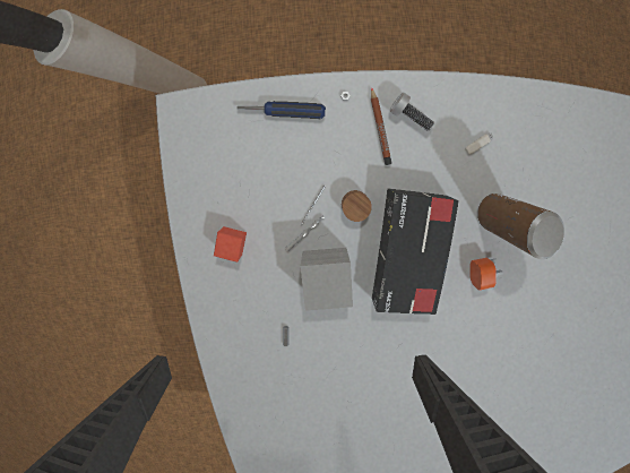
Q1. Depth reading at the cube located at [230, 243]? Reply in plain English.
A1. Its depth is about 16.3 inches.

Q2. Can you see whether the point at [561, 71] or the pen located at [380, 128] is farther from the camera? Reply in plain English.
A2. The point at [561, 71] is further away.

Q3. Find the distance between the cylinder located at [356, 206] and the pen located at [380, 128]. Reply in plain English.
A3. The distance is about 3.9 inches.

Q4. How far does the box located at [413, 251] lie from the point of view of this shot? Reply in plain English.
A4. It's about 15.9 inches away.

